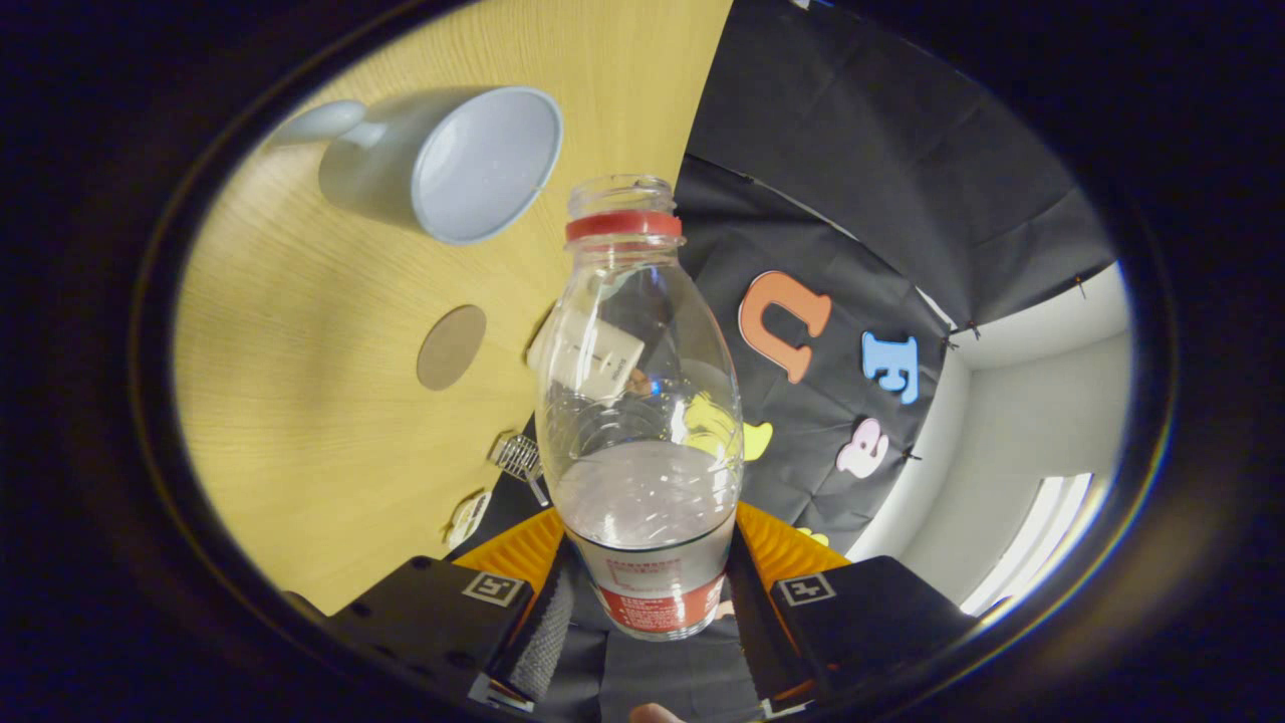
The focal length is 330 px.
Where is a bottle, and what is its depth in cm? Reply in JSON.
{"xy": [638, 423], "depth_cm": 8.4}
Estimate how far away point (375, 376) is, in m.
0.208
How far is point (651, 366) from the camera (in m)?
0.083
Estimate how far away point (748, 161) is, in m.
0.818
